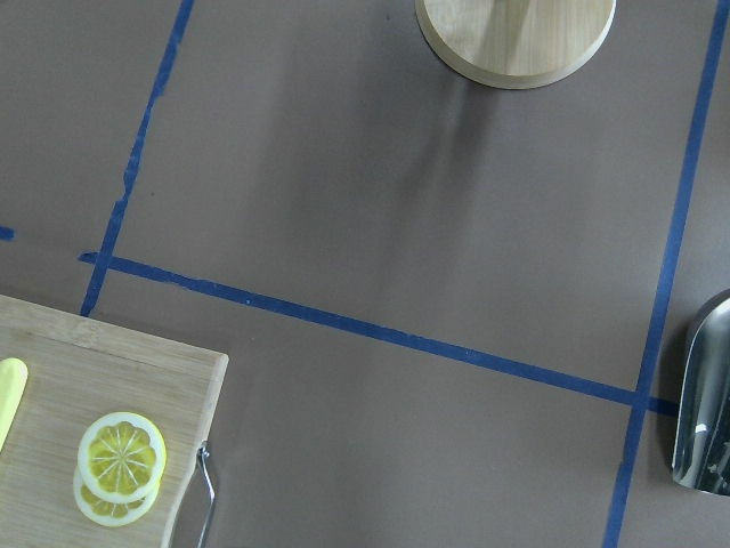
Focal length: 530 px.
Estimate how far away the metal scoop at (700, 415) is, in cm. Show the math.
Physical span ≈ 12.4 cm
Opposite edges: (700, 308), (700, 490)
Span in pixels = 490 − 308 = 182 px
Distance = focal length × physical span ÷ span in pixels = 530 × 12.4 ÷ 182 = 36.1 cm
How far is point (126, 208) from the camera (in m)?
0.394
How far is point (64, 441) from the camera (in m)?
0.362
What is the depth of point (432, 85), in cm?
40.1
